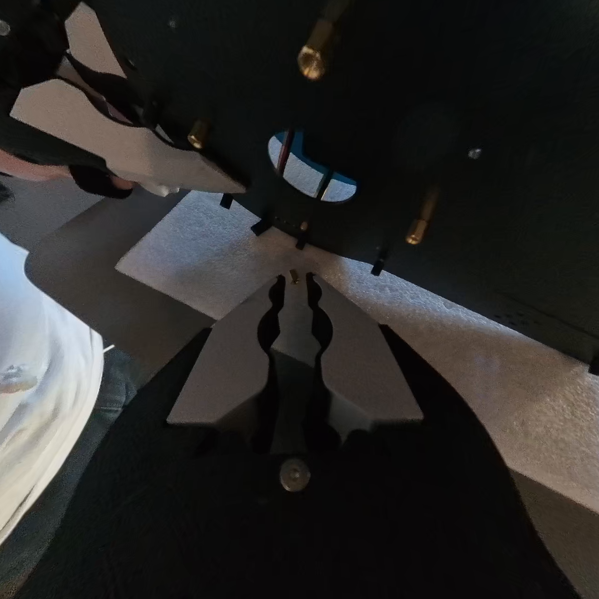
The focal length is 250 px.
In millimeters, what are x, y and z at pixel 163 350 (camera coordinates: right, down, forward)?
(-76, 28, 141)

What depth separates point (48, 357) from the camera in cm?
24.4

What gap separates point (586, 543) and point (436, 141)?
195 mm

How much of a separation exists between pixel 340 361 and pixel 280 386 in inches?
2.68

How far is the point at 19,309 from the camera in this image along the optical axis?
0.213 metres

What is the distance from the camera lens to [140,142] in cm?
11.8

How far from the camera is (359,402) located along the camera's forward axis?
2.67 inches

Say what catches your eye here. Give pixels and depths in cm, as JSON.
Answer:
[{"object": "white foam sheet", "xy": [201, 252], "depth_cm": 16.9}, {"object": "small brass standoff", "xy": [294, 278], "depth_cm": 16.4}]

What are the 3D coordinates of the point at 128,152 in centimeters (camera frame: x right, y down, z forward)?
(-8.0, -6.9, 11.8)

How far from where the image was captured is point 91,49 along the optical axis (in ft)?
0.376

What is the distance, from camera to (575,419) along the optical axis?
5.60 inches

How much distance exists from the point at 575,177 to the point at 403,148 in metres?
0.042

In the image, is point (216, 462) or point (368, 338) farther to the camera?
point (368, 338)

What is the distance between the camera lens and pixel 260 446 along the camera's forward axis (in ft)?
0.410

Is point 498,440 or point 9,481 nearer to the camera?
point 498,440

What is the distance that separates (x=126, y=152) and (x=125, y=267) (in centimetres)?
7.1

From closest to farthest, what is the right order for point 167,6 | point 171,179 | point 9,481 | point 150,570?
point 150,570 → point 167,6 → point 171,179 → point 9,481

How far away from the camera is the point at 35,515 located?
0.955ft
